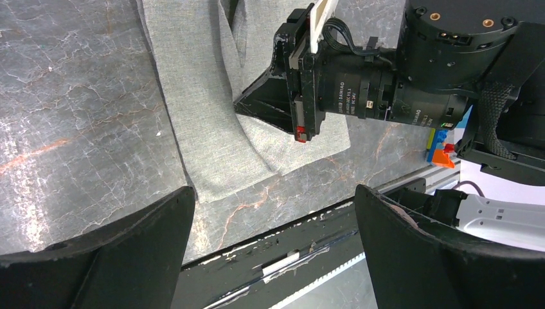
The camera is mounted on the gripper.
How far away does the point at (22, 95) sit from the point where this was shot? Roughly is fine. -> 0.23 m
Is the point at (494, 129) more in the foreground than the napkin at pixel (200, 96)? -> yep
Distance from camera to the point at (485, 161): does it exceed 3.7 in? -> yep
